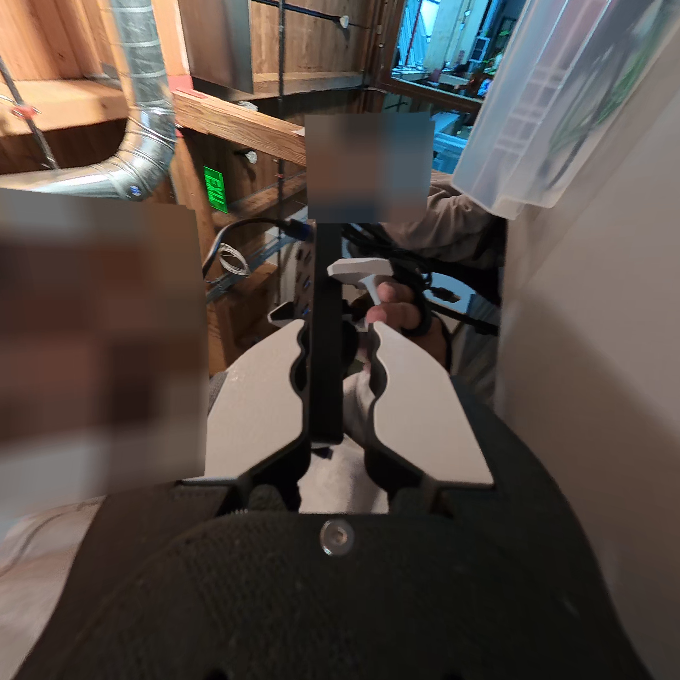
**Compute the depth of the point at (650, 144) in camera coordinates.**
16.8 cm

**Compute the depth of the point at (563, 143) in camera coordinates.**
25.1 cm

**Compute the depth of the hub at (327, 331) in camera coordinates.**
17.2 cm

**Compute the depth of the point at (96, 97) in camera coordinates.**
173.1 cm

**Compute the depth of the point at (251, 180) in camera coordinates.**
384.6 cm

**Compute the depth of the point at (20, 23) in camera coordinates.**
160.5 cm

